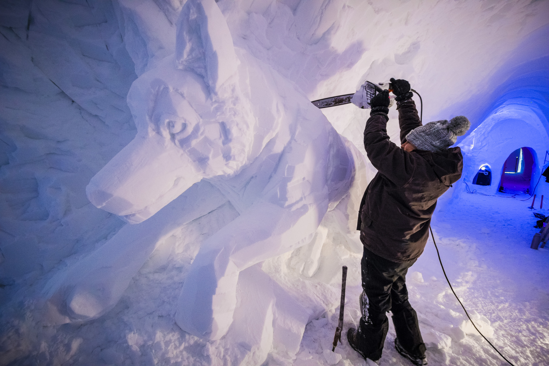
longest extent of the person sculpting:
1.71 meters.
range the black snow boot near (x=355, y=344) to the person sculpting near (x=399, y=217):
0.89 meters.
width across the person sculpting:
0.43 meters.
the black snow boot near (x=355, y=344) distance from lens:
1.70 meters.
